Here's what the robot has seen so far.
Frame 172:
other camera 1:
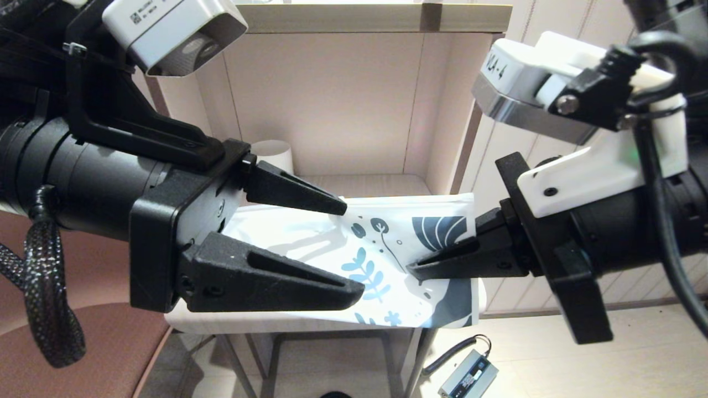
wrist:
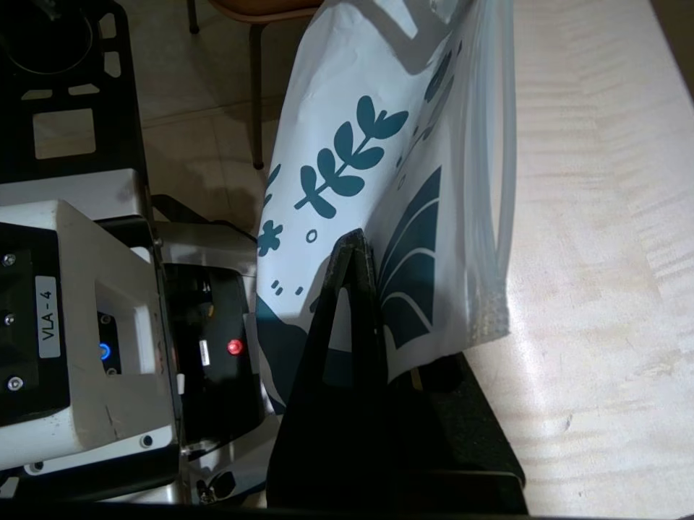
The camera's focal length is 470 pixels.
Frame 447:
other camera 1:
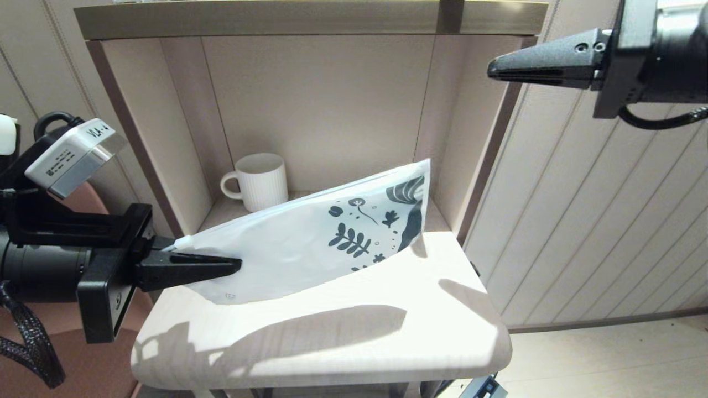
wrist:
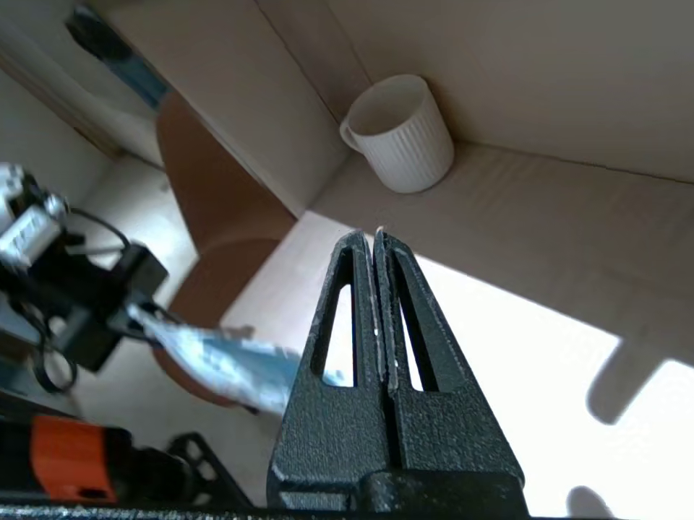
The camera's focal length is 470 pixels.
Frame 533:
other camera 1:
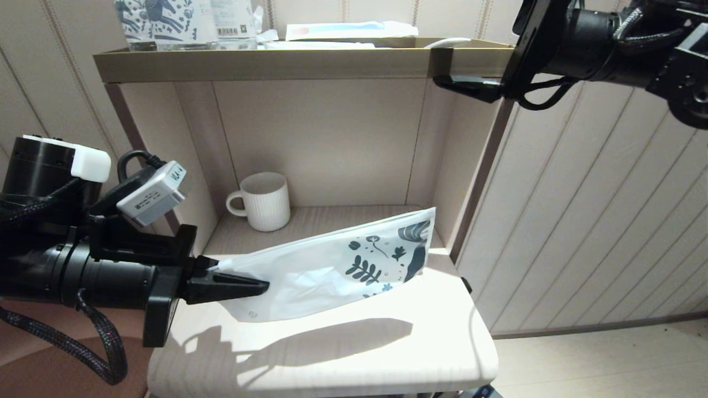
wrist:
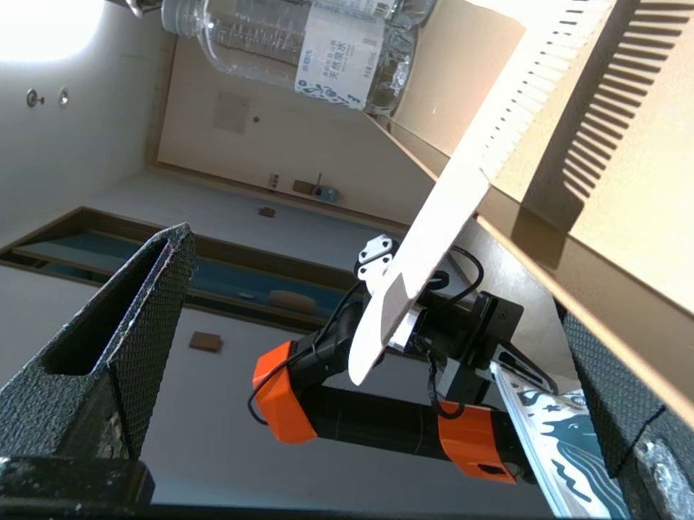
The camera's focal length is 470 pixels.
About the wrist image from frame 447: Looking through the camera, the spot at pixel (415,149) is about 494 millimeters away.
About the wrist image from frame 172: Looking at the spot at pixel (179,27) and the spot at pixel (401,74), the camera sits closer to the spot at pixel (401,74).
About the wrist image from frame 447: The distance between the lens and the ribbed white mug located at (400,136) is 477 millimeters.
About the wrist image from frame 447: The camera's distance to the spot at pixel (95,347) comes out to 376 millimeters.
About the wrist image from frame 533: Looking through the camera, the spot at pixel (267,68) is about 364 millimeters away.
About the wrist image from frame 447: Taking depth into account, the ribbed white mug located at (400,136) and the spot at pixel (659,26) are 223 millimeters apart.
